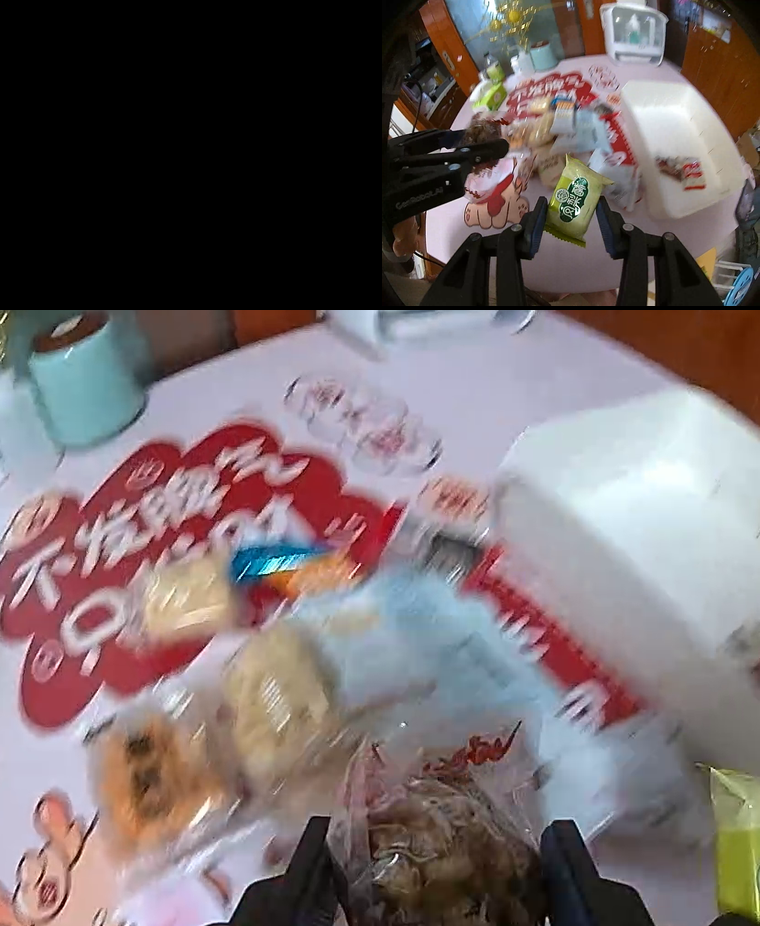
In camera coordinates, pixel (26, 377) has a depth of 18.5 inches.
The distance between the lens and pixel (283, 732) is 11.3 inches.
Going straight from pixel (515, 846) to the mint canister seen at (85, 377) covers 23.3 inches.
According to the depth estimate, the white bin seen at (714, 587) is 15.6 inches from the camera.
